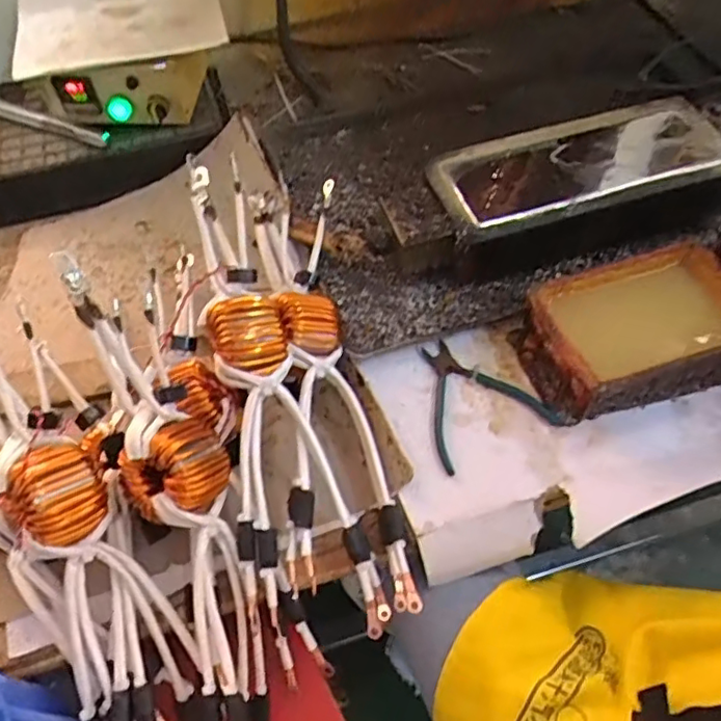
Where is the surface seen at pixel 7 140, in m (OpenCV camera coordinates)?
(-0.469, -0.292, 0.822)

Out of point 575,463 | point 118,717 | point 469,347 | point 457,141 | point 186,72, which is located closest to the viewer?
point 118,717

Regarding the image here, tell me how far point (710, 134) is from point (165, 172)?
0.677 metres

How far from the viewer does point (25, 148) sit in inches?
32.10

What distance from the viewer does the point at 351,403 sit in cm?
60.1

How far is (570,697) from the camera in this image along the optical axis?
48.5 cm

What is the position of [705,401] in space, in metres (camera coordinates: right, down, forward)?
(0.346, 0.041, 0.619)

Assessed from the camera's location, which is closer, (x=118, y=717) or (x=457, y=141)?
(x=118, y=717)

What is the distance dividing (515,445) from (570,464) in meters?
0.053

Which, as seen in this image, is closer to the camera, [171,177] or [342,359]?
[342,359]

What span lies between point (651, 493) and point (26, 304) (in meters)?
0.719

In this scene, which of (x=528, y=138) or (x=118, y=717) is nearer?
(x=118, y=717)

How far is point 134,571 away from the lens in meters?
0.514

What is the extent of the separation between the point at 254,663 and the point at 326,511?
141 mm

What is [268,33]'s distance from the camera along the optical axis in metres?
0.917

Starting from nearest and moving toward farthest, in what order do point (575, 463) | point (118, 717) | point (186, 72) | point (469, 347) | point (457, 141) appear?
point (118, 717)
point (575, 463)
point (469, 347)
point (186, 72)
point (457, 141)

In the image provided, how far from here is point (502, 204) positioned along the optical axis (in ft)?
2.513

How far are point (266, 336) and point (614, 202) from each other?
0.409 meters

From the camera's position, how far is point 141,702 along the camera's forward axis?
1.534 ft

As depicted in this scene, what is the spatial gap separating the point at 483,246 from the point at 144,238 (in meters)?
0.436

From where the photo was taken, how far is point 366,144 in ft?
2.751

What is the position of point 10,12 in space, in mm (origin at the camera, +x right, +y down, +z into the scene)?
(-472, -469, 836)

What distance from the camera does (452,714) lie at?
0.504m
